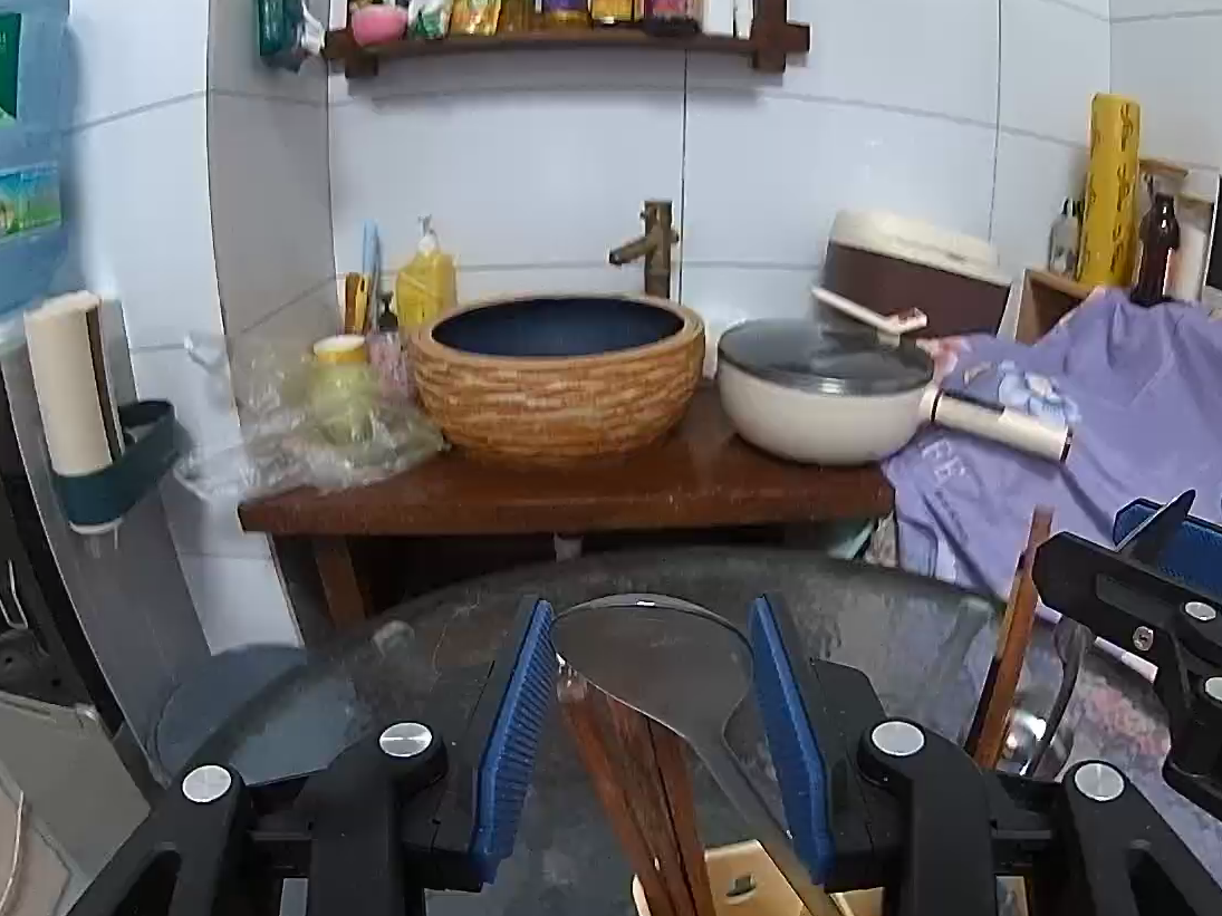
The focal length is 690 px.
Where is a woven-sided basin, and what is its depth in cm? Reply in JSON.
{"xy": [567, 375], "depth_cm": 73.2}
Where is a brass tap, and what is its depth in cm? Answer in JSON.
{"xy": [660, 234], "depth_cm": 101.6}
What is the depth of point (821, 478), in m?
0.813
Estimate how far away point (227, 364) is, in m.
0.706
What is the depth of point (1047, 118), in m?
1.080
